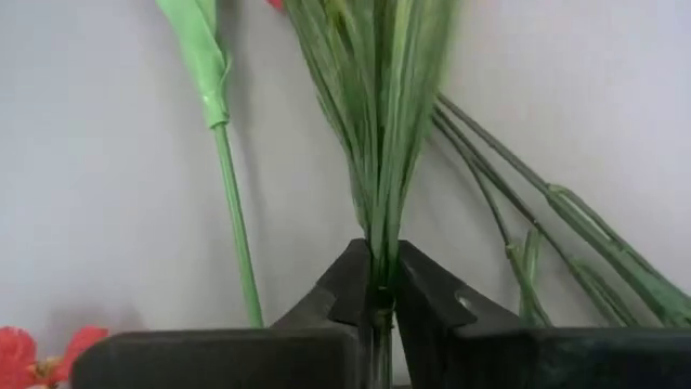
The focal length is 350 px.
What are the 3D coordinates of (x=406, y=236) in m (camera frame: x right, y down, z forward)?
(0.022, 0.015, 0.125)

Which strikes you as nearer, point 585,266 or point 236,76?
point 585,266

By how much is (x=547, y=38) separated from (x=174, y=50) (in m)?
0.15

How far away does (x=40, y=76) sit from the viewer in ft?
0.48

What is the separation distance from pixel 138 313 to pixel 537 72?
17.4 cm

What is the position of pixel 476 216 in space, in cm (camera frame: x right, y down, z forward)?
(4.6, 0.8, 12.4)

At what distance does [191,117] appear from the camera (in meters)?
0.14

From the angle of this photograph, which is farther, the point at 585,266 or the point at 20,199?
the point at 20,199

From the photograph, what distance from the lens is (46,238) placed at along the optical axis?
5.32 inches

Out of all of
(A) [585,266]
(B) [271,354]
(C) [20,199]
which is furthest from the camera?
(C) [20,199]

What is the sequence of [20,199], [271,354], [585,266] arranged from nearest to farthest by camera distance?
[271,354] < [585,266] < [20,199]

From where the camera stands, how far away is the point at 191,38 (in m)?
0.12

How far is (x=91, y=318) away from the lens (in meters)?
0.13

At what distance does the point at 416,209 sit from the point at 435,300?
0.06 metres

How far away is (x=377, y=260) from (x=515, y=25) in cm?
10.9

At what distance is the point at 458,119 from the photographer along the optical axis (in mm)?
130

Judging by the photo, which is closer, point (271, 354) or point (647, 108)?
point (271, 354)

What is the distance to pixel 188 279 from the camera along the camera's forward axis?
0.13 m

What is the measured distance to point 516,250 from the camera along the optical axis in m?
0.12

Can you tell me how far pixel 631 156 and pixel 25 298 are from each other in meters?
0.23

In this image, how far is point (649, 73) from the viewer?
0.418 ft

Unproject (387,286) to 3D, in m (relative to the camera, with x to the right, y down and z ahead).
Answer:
(0.012, 0.026, 0.099)

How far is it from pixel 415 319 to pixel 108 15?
17.2 cm
